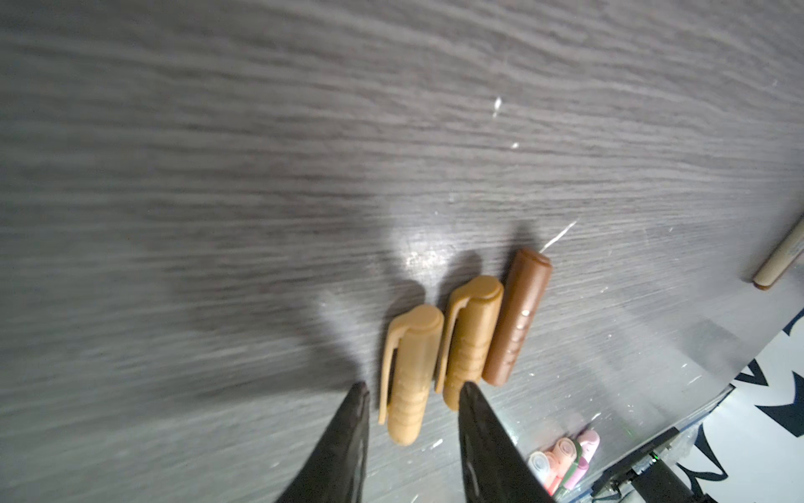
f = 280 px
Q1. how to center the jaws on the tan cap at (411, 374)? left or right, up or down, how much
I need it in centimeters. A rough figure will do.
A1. 0 cm right / 1 cm up

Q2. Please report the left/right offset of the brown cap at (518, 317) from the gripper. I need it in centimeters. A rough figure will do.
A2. 4 cm right

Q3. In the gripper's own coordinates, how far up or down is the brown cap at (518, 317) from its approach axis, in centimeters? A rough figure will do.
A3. 2 cm up

